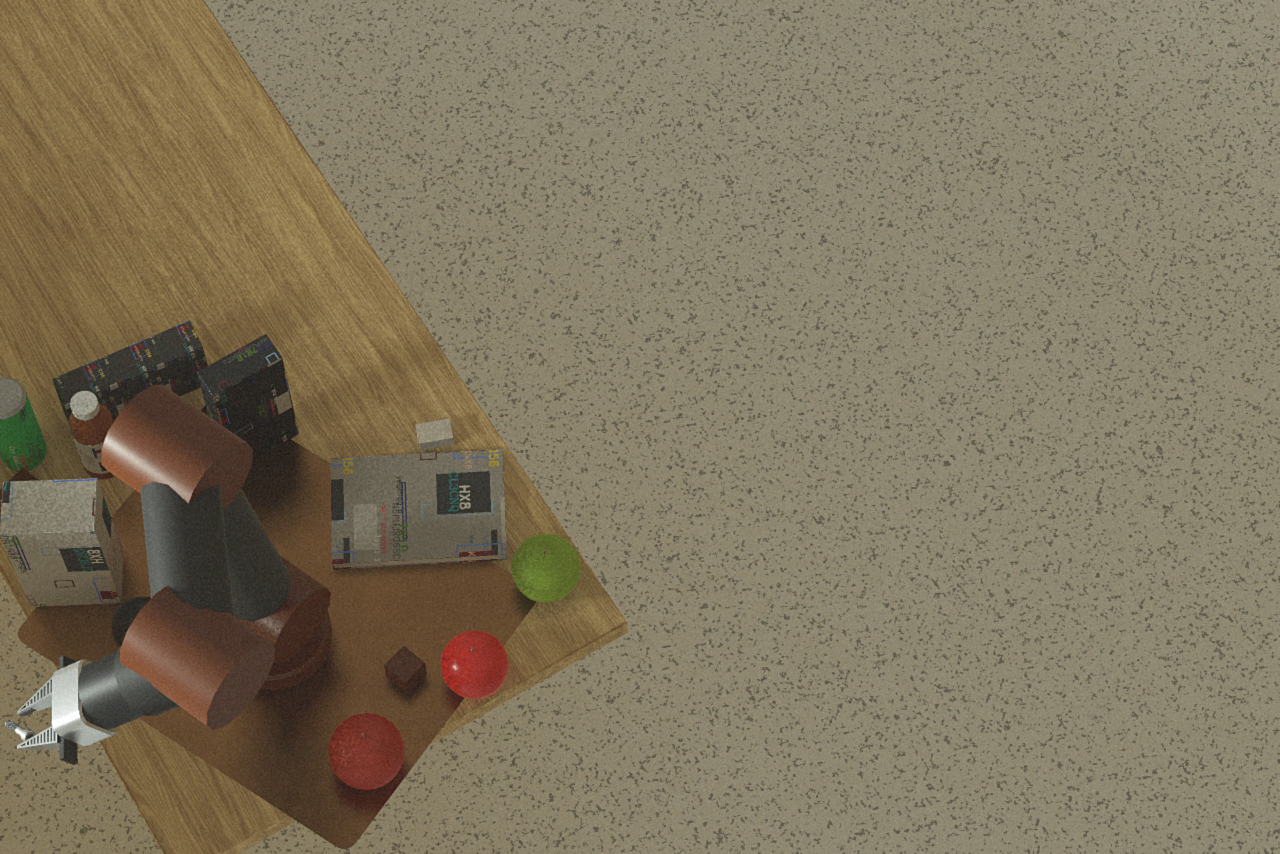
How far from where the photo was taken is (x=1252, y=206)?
4314mm

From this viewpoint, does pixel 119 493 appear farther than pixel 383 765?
Yes

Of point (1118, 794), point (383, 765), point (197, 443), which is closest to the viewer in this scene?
point (197, 443)

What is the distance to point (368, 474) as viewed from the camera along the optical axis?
3.40 meters

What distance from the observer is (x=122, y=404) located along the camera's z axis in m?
3.42

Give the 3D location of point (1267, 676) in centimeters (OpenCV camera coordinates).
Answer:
(82.9, 33.0, 396.8)

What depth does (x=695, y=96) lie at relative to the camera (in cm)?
440.7

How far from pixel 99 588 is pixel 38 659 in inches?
28.53

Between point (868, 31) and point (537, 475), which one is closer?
point (537, 475)

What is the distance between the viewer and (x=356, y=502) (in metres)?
3.38

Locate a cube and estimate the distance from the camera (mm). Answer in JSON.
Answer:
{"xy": [405, 669], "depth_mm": 3265}

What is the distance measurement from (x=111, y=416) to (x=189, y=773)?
41.1cm

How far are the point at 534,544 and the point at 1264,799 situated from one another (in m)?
1.15

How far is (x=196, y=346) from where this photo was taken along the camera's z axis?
3.40 m

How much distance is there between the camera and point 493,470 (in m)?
3.40

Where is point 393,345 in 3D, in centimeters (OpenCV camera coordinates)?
(-28.7, -9.5, 349.4)

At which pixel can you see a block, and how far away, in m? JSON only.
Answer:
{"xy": [434, 434], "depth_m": 3.418}

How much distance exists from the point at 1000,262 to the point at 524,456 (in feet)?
2.43

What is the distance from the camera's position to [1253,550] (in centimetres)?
405.5
